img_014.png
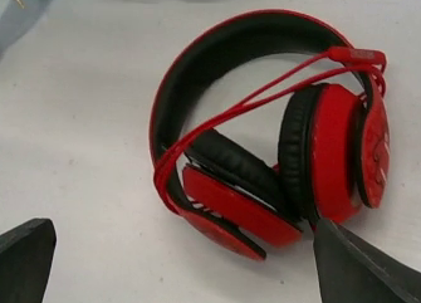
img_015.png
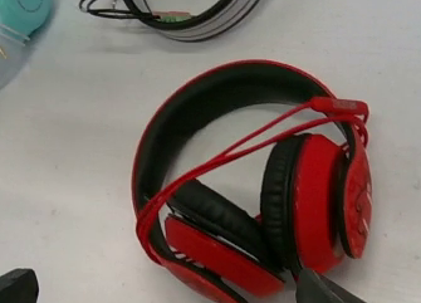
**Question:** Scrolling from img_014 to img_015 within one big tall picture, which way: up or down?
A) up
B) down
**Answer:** A

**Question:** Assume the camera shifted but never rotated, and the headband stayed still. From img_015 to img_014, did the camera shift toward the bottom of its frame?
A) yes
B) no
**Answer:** A

